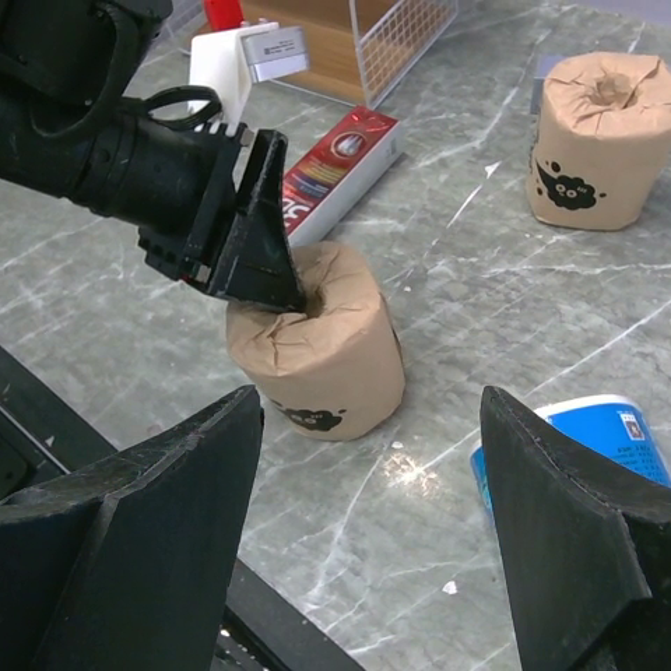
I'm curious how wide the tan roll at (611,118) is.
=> Around 10.0 centimetres
